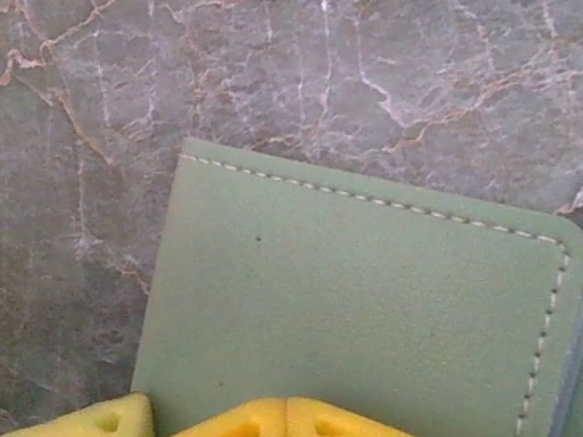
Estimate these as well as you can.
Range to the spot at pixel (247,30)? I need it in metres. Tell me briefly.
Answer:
Its depth is about 0.105 m.
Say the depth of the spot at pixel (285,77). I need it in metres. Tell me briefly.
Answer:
0.102 m or so.
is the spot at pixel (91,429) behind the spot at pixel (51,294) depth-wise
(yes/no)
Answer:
No
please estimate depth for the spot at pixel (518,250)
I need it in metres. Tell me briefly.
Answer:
Maybe 0.077 m.
